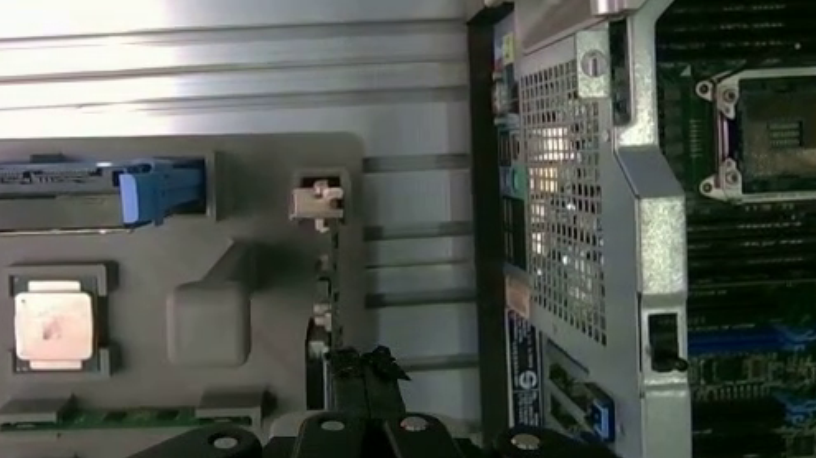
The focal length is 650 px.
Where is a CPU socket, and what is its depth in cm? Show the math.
Location: (785, 122)
Endpoints: (777, 70), (782, 200)
Apparent size = sqrt((782 - 777)^2 + (200 - 70)^2) = 130 px
Actual size ≈ 7.4 cm
Distance = focal length * actual size / apparent size = 650 * 7.4 / 130 = 37.0 cm
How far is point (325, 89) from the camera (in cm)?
37.5
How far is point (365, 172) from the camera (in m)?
0.38
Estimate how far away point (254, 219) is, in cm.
37.2
